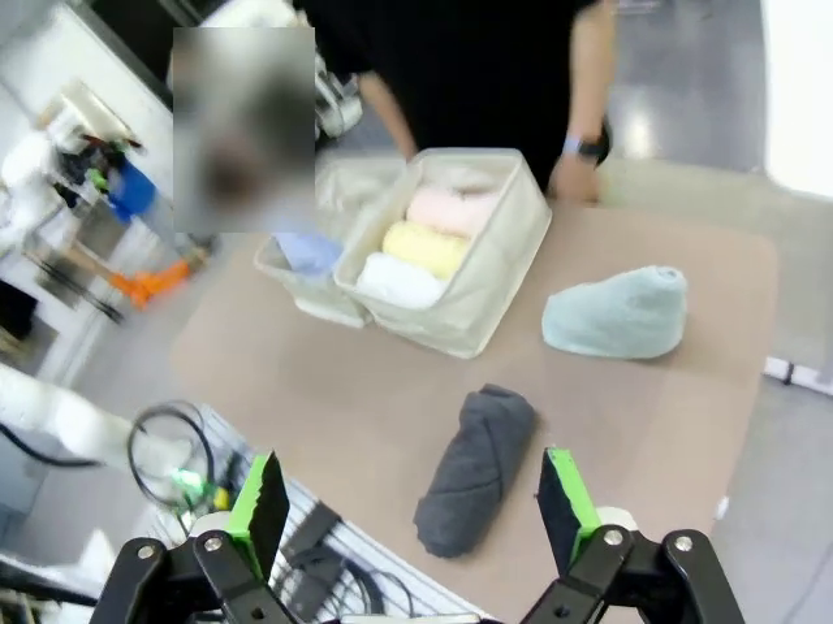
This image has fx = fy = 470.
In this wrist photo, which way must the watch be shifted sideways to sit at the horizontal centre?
left

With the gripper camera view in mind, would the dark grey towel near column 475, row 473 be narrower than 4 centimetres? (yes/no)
No.

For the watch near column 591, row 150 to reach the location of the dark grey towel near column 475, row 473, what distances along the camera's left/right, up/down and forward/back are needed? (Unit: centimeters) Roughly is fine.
21 to the left, 44 down, 16 back

